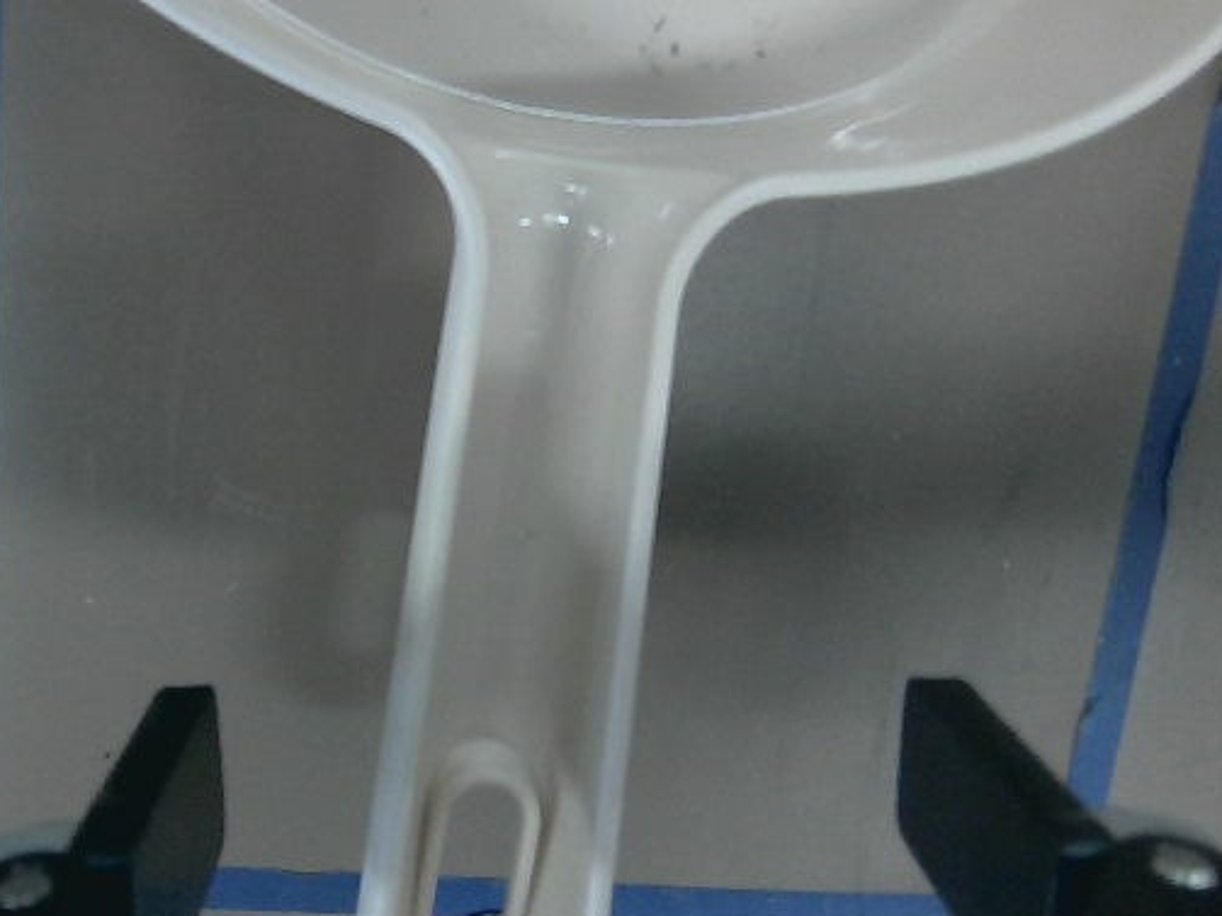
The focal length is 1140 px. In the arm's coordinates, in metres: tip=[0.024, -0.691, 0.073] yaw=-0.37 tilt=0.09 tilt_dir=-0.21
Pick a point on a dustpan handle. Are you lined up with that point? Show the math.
Dustpan handle: at (530, 577)
Going straight down, the gripper lands at: (557, 700)
Gap right in the image ≈ -0.004 m
Gap up in the image ≈ 0.020 m
Image right, in the arm's axes = (cos(yaw), sin(yaw)) = (cos(-0.37), sin(-0.37)) = (0.932, -0.362)
Image up, in the arm's axes = (-sin(yaw), cos(yaw)) = (0.362, 0.932)
Move = gap right · image right + gap up · image up = -0.004 · (0.932, -0.362) + 0.020 · (0.362, 0.932) = (0.004, 0.020) m
New position = tip + move = (0.024, -0.691) + (0.004, 0.020) = (0.028, -0.671) m
Length of the move = √(0.004² + 0.020²) = 0.02040 m
Lined up (within 0.02 m)? 0.02040 ≥ 0.02, so no
